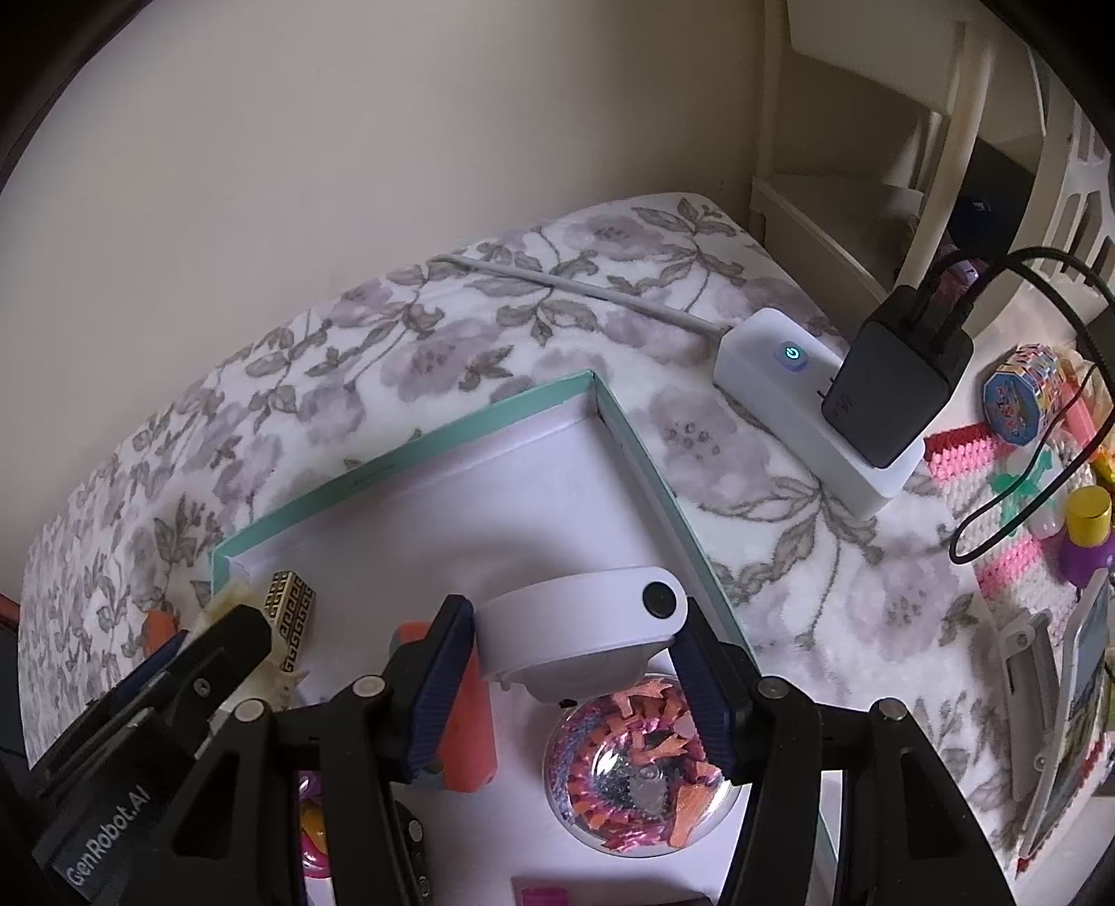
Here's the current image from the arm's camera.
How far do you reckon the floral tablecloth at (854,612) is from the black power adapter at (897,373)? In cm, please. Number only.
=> 10
